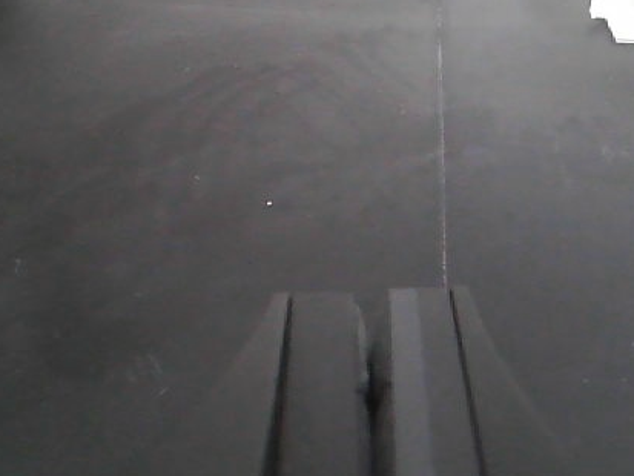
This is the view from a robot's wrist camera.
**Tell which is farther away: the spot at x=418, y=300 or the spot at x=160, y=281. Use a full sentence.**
Of the spot at x=418, y=300 and the spot at x=160, y=281, the one farther from the camera is the spot at x=160, y=281.

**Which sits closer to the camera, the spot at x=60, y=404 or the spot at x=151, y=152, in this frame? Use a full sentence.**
From the camera's viewpoint, the closer of the spot at x=60, y=404 and the spot at x=151, y=152 is the spot at x=60, y=404.

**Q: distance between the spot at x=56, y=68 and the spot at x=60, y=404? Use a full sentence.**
distance from the spot at x=56, y=68 to the spot at x=60, y=404 is roughly 30.4 cm

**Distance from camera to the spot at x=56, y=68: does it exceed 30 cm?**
yes

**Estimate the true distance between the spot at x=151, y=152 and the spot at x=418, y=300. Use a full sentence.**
From the spot at x=151, y=152 to the spot at x=418, y=300 it is 36.4 cm.

